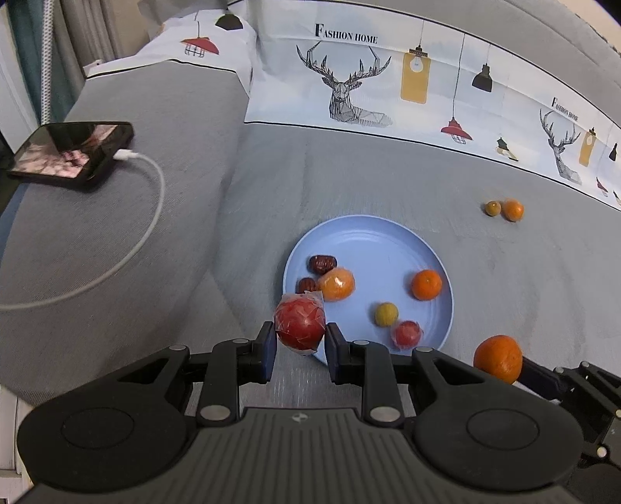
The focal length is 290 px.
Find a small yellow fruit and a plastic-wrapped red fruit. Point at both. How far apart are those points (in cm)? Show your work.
Small yellow fruit: at (386, 314), depth: about 29.5 cm
Plastic-wrapped red fruit: at (300, 323), depth: about 14.2 cm
Offset across the image: about 9.3 cm
Depth offset = 29.5 - 14.2 = 15.3 cm
Total distance = sqrt(offset across the image^2 + depth offset^2) = sqrt(9.3^2 + 15.3^2) = 17.9 cm
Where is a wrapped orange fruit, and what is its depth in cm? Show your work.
Pixel: (337, 284)
Edge pixels: (328, 271), (345, 298)
Size in pixels = sqrt((345 - 328)^2 + (298 - 271)^2) = 32 px
Physical size: about 3.4 cm
Depth = focal length * physical size / size in pixels = 290 * 3.4 / 32 = 30.8 cm
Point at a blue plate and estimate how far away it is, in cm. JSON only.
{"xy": [372, 240], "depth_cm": 35.3}
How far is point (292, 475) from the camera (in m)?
0.042
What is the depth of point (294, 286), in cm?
30.9
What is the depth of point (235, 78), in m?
0.352
